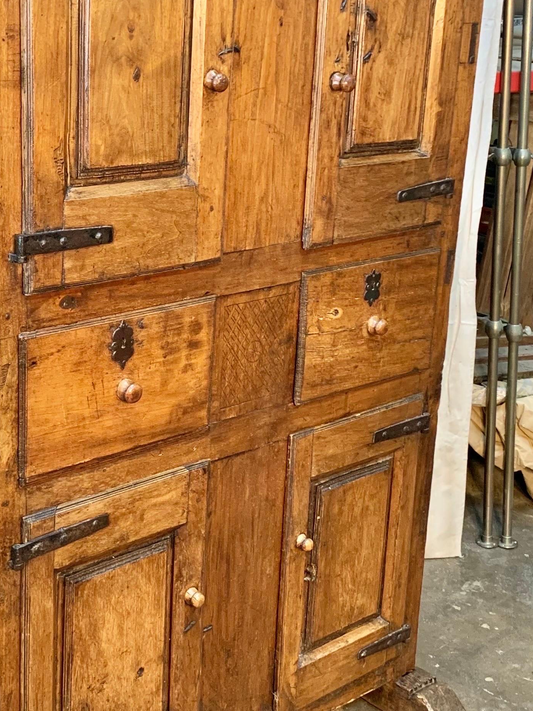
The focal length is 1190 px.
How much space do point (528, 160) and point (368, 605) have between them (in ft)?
3.77

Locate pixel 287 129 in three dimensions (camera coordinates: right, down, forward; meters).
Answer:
(0.03, -0.32, 1.68)

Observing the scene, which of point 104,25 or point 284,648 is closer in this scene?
point 104,25

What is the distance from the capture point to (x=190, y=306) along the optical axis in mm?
1625

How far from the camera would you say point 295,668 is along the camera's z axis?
6.56 feet

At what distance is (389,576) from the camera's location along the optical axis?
2138mm

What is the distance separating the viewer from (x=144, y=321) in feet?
5.14

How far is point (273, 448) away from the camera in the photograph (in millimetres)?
1843

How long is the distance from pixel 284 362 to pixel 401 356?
277mm

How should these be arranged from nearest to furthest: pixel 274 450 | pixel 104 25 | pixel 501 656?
pixel 104 25
pixel 274 450
pixel 501 656

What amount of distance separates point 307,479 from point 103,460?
1.41 feet

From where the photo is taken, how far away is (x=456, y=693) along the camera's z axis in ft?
7.76

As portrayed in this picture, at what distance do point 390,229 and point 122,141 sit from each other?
554mm

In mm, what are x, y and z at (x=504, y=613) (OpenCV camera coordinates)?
(520, 564, 2665)

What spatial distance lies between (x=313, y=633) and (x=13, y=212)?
985 millimetres

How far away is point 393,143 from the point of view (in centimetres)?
184

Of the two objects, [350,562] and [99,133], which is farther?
[350,562]

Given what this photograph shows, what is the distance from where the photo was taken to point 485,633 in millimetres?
2586

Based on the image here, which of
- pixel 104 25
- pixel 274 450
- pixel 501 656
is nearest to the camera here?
pixel 104 25

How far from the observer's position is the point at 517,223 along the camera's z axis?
2.77m

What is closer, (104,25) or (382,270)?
(104,25)

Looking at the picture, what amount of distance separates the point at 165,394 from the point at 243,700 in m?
0.60

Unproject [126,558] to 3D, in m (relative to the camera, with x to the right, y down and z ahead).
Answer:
(-0.20, 0.29, 1.67)
